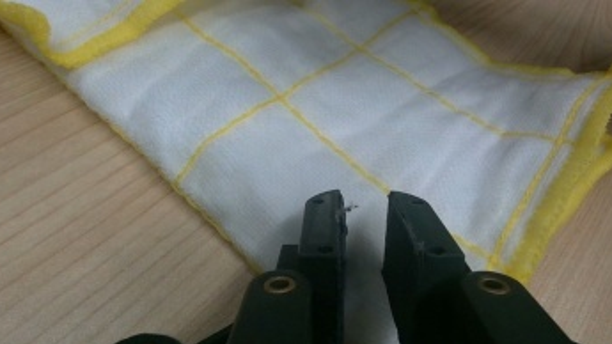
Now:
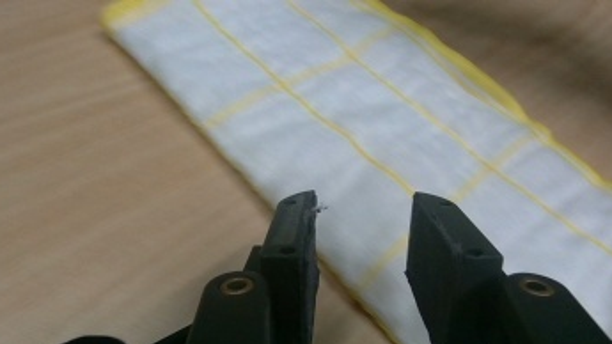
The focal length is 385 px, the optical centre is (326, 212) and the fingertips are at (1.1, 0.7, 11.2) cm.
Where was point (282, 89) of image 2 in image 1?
out of view
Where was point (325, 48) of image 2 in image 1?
out of view
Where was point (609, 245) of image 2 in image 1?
[487, 120]
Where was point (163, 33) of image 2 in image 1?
out of view
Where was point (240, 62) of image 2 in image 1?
out of view
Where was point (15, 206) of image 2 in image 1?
out of view
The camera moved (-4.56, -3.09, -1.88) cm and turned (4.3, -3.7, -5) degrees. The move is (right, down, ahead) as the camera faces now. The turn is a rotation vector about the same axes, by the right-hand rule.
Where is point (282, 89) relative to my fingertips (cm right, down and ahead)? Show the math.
Match in image 1: out of view, so can't triangulate
Depth ≈ 17.6 cm
Right of the camera = (x - centre x) × depth / focal length = (282 - 326) × 17.6 / 385 = -2.0 cm
Down from the camera = (y - centre y) × depth / focal length = (89 - 212) × 17.6 / 385 = -5.6 cm
From the fingertips = (right, down, depth) - fingertips = (-2.0, -5.6, 17.6) - (1.1, 0.7, 11.2) = (-3.1, -6.3, 6.4) cm
Between the fingers? no
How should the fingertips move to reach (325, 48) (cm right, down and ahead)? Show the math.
Match in image 1: out of view, so can't triangulate
Depth ≈ 19.9 cm
Right of the camera = (x - centre x) × depth / focal length = (325 - 326) × 19.9 / 385 = -0.1 cm
Down from the camera = (y - centre y) × depth / focal length = (48 - 212) × 19.9 / 385 = -8.5 cm
From the fingertips = (right, down, depth) - fingertips = (-0.1, -8.5, 19.9) - (1.1, 0.7, 11.2) = (-1.2, -9.2, 8.7) cm
Between the fingers? no
